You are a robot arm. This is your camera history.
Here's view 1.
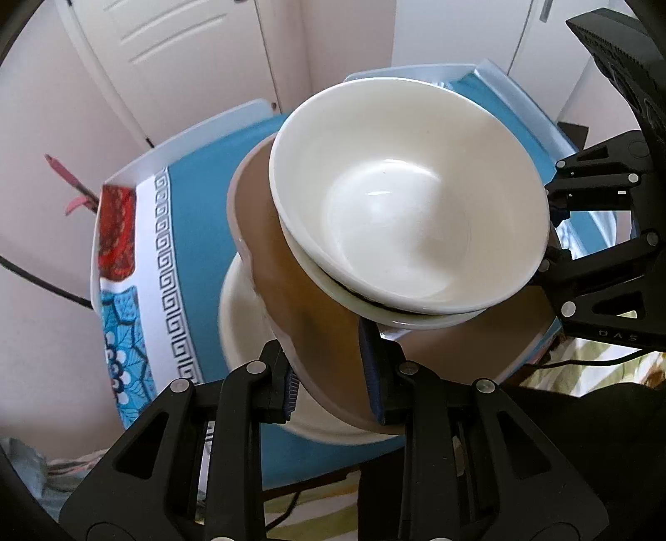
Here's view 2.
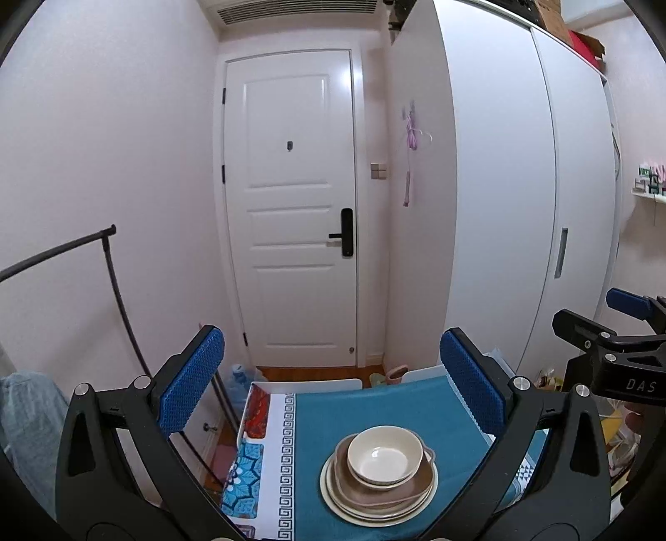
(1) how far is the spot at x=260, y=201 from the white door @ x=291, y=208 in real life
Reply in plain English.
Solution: Around 188 mm, point to point.
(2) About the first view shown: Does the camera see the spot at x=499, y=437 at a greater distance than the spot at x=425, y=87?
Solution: no
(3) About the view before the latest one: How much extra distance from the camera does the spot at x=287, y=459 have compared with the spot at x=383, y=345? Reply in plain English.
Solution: My estimate is 67 mm.
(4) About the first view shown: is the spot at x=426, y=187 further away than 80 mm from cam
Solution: yes
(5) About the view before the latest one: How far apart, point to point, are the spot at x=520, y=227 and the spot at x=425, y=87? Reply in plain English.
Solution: It comes to 77 mm.
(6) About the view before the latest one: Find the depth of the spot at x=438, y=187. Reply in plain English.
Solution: Close to 124 mm.
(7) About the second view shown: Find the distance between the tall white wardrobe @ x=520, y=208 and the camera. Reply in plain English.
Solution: Roughly 621 mm from the viewpoint.
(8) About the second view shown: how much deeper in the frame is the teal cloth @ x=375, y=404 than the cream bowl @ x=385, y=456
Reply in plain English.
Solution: Roughly 191 mm farther from the camera.
